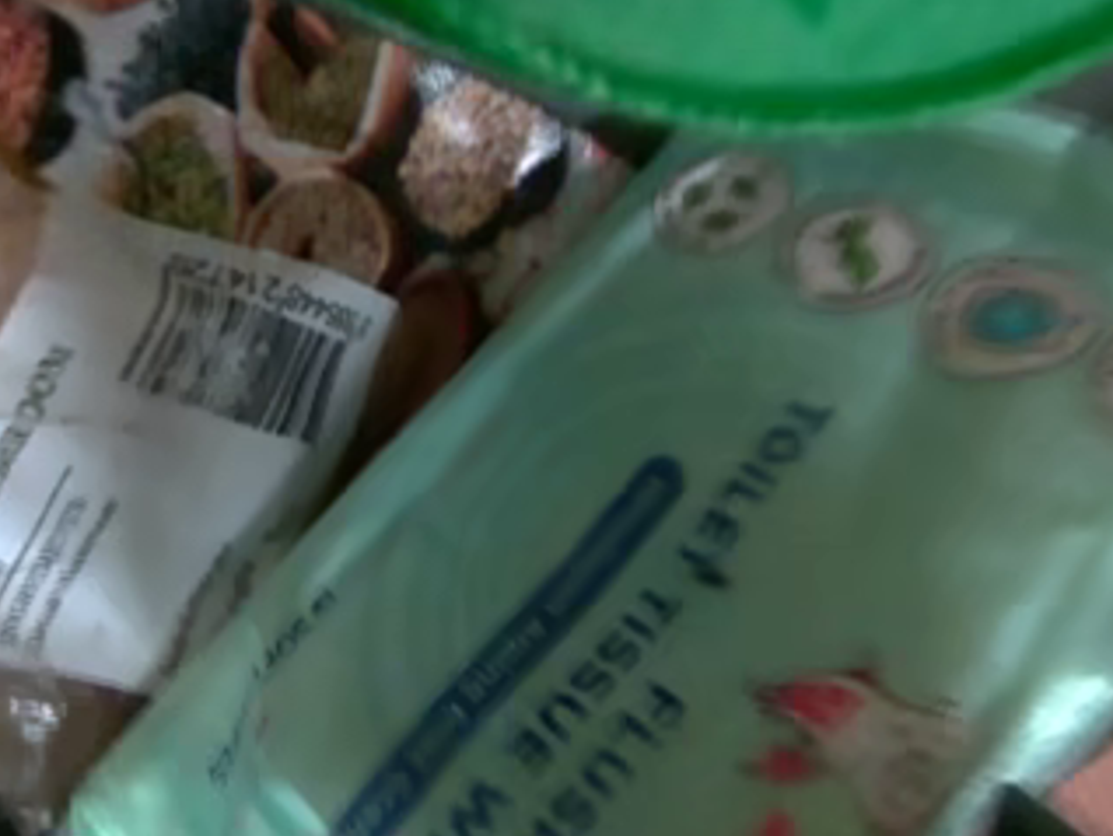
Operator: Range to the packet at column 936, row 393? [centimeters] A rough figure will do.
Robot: 9 centimeters
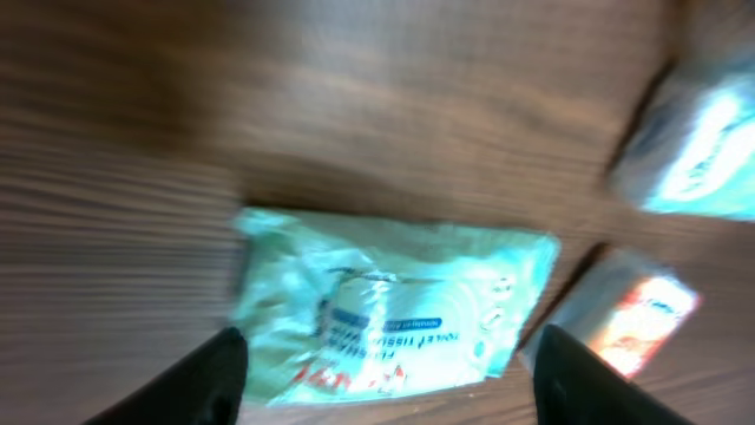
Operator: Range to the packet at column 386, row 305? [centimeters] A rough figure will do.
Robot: 13 centimeters
